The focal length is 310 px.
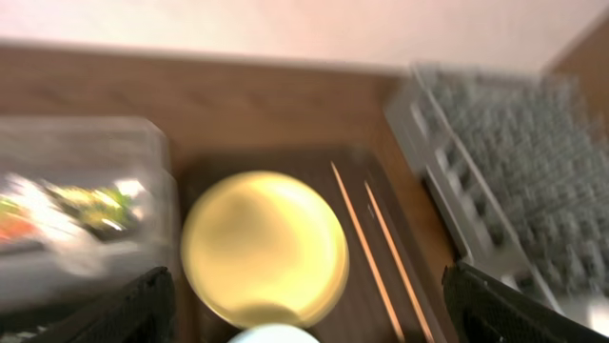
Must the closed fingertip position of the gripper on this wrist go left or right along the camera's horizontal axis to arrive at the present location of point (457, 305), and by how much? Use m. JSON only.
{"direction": "right", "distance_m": 0.045}

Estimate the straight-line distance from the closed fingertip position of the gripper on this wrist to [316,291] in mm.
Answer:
275

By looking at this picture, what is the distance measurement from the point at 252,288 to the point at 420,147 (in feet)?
1.093

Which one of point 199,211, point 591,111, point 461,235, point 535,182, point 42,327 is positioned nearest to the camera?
point 42,327

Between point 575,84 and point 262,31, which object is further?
point 575,84

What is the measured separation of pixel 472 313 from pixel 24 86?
1.773 feet

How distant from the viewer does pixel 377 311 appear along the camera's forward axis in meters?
0.361

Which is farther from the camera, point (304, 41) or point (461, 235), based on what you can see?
point (304, 41)

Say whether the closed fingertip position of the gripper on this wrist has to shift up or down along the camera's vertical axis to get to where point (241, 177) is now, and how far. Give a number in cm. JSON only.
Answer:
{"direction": "up", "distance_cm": 2.6}

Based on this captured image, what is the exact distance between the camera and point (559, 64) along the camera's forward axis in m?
0.777

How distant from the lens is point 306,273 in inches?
14.16

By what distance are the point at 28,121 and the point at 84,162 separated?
0.130 meters

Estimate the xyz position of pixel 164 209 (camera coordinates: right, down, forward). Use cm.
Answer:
(-16.3, 4.3, 35.3)

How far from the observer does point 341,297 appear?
35.8 centimetres

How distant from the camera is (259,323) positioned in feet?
1.025

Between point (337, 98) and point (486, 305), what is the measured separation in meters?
0.520

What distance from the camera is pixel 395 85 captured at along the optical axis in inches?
25.41

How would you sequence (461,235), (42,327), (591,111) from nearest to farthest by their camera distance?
1. (42,327)
2. (461,235)
3. (591,111)

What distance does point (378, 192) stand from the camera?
18.14 inches

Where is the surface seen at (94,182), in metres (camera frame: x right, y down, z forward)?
(-0.230, 0.011, 0.333)

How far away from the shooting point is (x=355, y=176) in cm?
46.6

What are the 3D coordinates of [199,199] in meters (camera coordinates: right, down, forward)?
(-0.127, 0.033, 0.365)

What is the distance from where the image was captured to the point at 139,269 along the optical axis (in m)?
0.308

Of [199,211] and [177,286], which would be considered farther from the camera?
[199,211]

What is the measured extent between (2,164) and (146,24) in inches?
11.07

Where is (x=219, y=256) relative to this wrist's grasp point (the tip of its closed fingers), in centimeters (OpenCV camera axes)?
(-9.6, 6.0, 24.7)

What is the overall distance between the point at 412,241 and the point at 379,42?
1.294 ft
